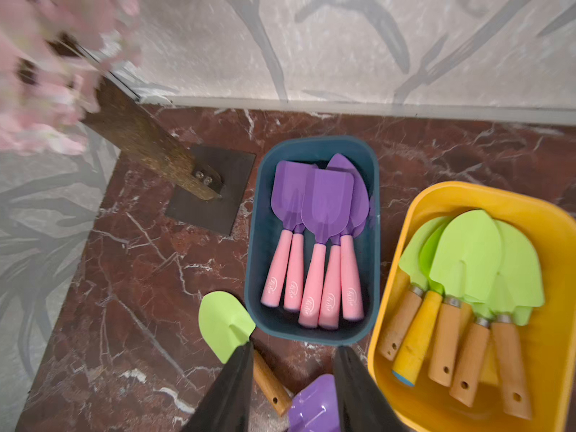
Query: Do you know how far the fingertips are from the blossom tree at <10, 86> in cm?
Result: That's about 21.7 centimetres.
